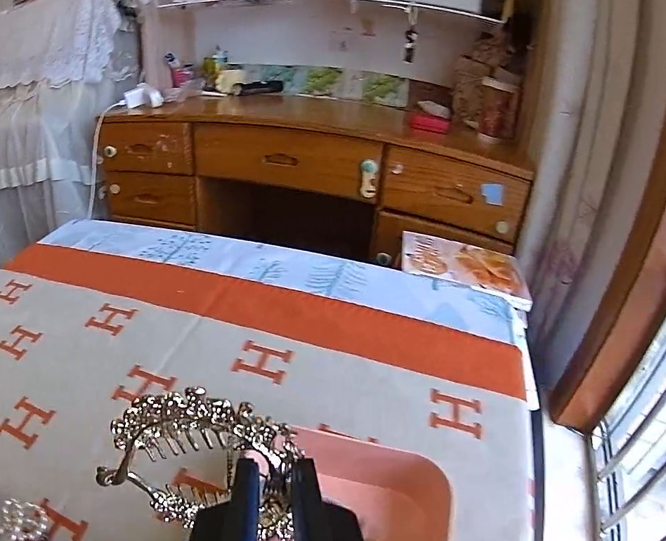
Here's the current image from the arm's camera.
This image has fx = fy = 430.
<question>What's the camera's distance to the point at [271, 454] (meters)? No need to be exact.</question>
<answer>Approximately 0.13 meters.</answer>
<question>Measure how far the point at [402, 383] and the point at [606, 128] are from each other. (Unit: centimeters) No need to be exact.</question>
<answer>That's roughly 74 centimeters.</answer>
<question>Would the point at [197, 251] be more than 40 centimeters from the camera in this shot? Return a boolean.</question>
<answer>true</answer>
